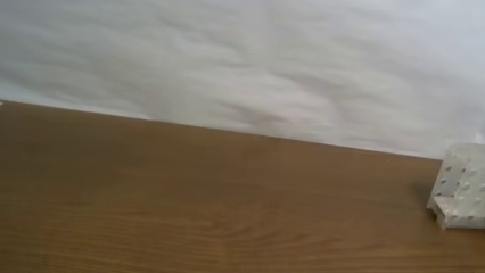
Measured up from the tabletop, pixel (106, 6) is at 176 millimeters.
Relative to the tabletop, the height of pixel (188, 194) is 0 millimeters.
